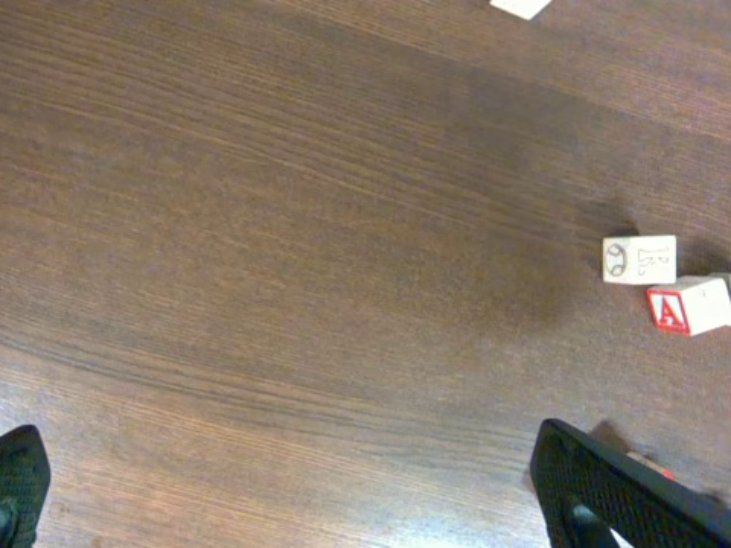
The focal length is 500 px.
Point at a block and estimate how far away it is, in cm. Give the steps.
Location: (638, 256)
Endpoints: (639, 236), (639, 283)
Size in the image = 283 - 236 = 47 px
Physical size ≈ 3.0 cm
Distance = focal length · physical size / size in the image = 500 · 3.0 / 47 = 31.9 cm
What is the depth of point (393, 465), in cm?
33.9
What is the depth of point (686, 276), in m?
0.345
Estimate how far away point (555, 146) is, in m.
0.337
